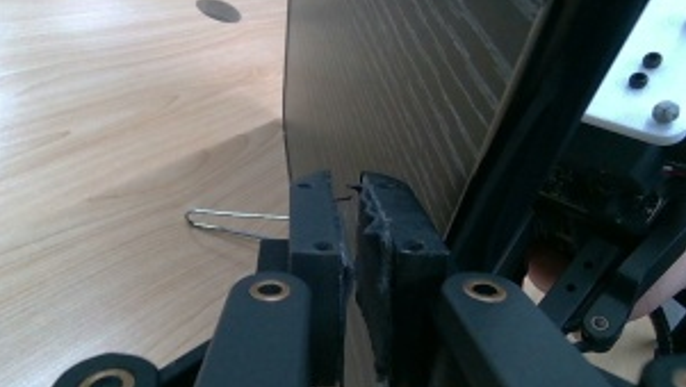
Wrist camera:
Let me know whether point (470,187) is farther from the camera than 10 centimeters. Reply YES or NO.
NO

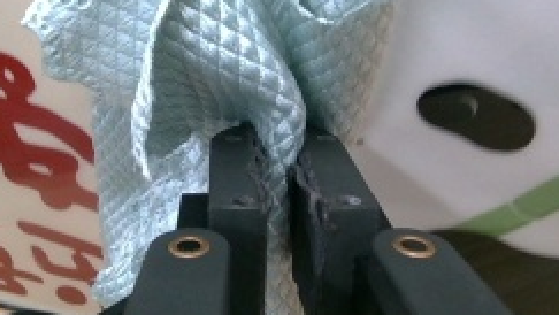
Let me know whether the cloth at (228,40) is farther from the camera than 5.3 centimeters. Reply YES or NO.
YES

